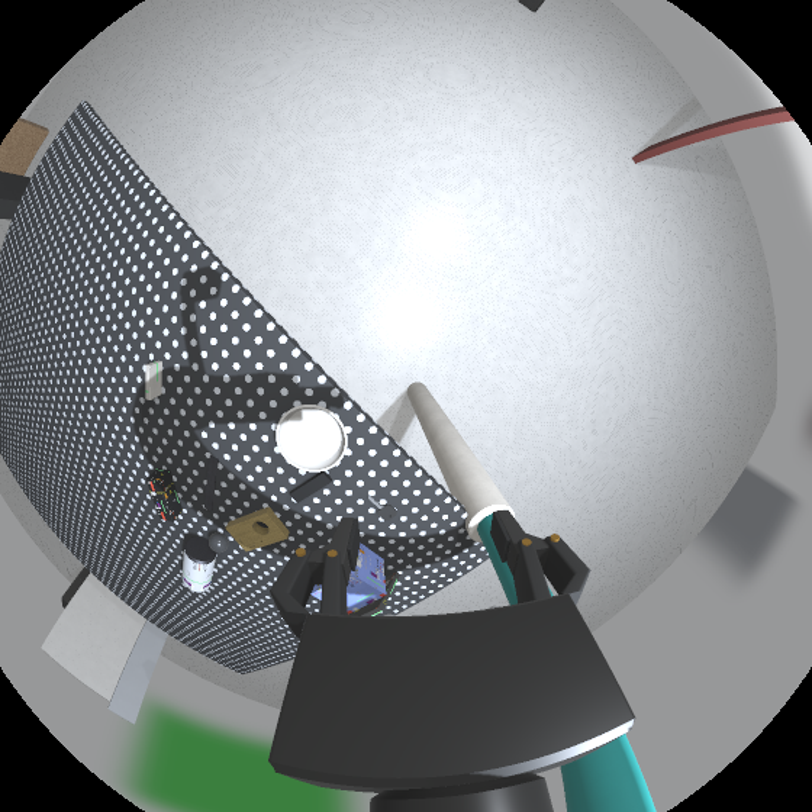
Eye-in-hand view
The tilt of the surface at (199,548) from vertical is 0°.
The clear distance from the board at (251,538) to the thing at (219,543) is 2.3 centimeters.
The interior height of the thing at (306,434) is 1.3 centimeters.
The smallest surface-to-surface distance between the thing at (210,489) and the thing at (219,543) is 4.7 centimeters.
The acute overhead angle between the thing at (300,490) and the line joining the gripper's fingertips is 31°.
